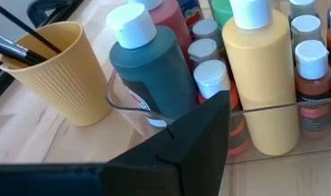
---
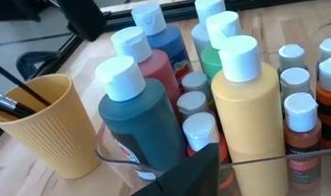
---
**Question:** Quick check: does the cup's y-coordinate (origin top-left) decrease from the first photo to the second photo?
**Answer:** No.

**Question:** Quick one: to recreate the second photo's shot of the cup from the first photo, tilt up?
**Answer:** Yes.

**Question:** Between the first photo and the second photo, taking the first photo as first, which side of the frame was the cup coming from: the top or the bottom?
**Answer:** The top.

